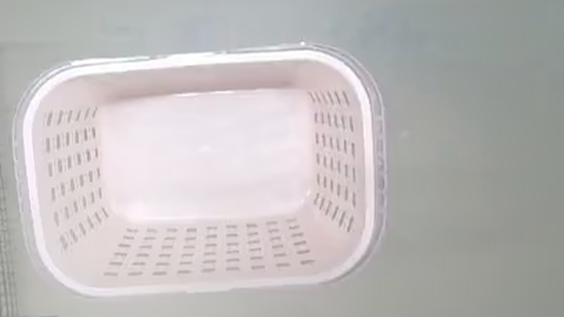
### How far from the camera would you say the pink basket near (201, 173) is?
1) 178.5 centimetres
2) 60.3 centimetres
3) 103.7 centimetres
2) 60.3 centimetres

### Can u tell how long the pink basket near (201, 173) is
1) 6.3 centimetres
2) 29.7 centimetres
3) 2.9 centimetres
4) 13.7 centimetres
2) 29.7 centimetres

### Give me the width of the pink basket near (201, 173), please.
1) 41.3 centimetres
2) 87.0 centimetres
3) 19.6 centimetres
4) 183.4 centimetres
3) 19.6 centimetres

